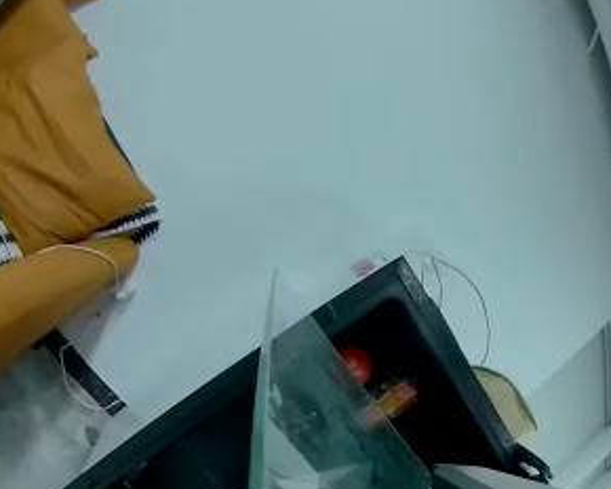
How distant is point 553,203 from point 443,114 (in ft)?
2.23

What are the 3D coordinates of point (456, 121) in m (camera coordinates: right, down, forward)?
(0.523, -0.477, 1.077)

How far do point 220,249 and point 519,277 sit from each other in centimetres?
120.7

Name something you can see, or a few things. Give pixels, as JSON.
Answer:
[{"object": "glass shelf", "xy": [331, 450]}]

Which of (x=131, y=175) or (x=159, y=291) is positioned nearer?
(x=131, y=175)

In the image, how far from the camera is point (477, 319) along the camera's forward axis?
116.9cm

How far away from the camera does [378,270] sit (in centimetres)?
36.2

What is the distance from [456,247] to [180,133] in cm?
100.7

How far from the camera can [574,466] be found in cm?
169.2

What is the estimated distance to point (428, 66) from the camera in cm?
104.5

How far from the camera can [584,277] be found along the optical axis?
125.6 centimetres

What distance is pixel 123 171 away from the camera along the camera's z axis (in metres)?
0.85

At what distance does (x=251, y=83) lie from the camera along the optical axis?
0.98 meters

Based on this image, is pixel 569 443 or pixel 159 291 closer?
pixel 159 291

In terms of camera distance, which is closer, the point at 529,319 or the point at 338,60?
the point at 338,60

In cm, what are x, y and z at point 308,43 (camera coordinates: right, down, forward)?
(-1.8, -64.2, 99.0)

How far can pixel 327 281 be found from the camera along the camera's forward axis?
3.511 feet

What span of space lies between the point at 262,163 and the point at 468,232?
782mm
